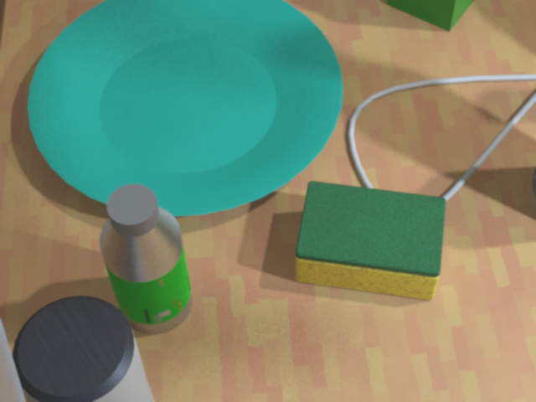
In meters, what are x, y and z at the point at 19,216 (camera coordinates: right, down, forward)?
(-0.187, 0.012, 0.694)

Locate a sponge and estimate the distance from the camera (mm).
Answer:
(371, 239), 630 mm

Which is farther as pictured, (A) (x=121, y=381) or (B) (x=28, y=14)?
(B) (x=28, y=14)

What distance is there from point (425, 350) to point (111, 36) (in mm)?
376

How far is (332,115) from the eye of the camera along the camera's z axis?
2.348 feet

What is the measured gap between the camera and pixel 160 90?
75.9 centimetres

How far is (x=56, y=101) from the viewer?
739 mm

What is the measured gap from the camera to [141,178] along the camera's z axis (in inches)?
27.63

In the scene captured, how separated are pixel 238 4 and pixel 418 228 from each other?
28.1cm

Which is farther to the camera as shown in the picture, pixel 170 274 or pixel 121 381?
pixel 170 274

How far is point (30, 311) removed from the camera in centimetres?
64.7

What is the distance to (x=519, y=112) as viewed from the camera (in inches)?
28.99

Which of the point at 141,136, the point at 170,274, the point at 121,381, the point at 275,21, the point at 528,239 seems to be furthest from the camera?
the point at 275,21

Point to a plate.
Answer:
(186,100)

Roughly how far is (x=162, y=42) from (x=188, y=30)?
25 millimetres

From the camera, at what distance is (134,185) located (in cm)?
55.9

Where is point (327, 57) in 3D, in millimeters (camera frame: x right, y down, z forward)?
(48, -117, 753)

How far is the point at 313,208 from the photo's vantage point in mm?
646

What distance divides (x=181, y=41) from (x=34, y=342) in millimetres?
366
